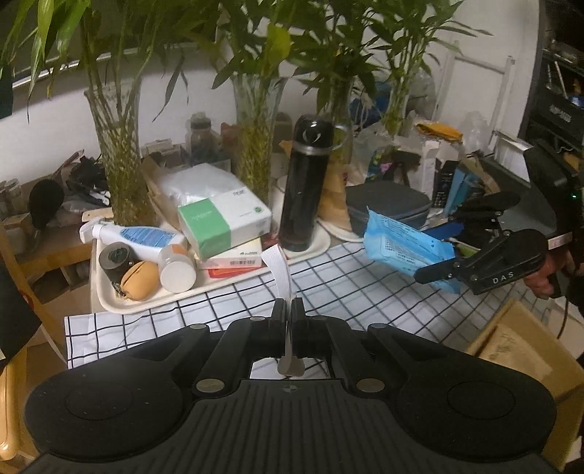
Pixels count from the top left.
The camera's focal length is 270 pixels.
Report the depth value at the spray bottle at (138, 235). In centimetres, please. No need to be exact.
42cm from the camera.
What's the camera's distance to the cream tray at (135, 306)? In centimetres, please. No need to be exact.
That's 35cm.
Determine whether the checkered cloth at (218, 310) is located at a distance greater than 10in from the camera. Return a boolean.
True
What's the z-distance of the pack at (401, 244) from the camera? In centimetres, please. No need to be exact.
About 27cm from the camera.
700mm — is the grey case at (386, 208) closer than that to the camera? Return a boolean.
True
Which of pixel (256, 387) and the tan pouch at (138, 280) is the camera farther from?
My answer is the tan pouch at (138, 280).
